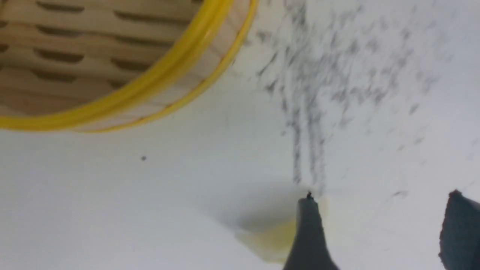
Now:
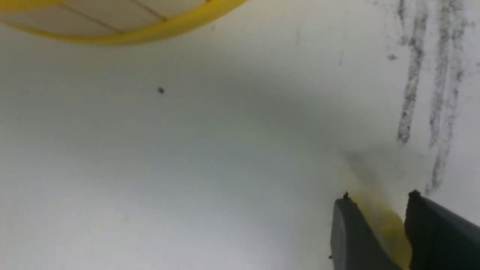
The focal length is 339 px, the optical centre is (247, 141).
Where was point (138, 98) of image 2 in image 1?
[128, 167]
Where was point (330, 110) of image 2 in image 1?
[251, 166]
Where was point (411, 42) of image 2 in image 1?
[292, 124]
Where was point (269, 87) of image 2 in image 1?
[213, 155]
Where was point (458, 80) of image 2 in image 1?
[322, 144]
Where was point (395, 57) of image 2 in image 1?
[284, 133]
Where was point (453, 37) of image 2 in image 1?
[315, 121]
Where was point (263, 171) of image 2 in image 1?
[214, 209]
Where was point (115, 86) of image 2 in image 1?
[112, 160]
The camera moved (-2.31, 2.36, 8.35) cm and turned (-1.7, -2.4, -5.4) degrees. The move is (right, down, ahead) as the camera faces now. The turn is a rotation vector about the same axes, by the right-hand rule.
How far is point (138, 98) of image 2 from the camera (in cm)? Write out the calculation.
Same point in image 1: (128, 167)
Lens distortion: small
Corrected for the turn = (128, 167) rotated by (1.7, 2.4, 5.4) degrees = (142, 146)
Shift in y = 146 - 98 = 48 px
Pixels from centre = 146 - 141 = 5 px
Depth = (focal length * move down - pixels from centre * move ahead) / shift = (339 * 2.36 - 5 * 8.35) / 48 = (800.04 - 41.75) / 48 = 758.29 / 48 = 15.8 cm
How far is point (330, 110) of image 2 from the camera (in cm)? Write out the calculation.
Same point in image 1: (251, 166)
Lens distortion: small
Corrected for the turn = (251, 166) rotated by (1.7, 2.4, 5.4) degrees = (263, 157)
Shift in x = 263 - 330 = -67 px
Pixels from centre = 263 - 247 = 16 px
Depth = (focal length * move right - pixels from centre * move ahead) / shift = (339 * (-2.31) - 16 * 8.35) / (-67) = (-783.09 - 133.6) / (-67) = -916.69 / (-67) = 13.7 cm
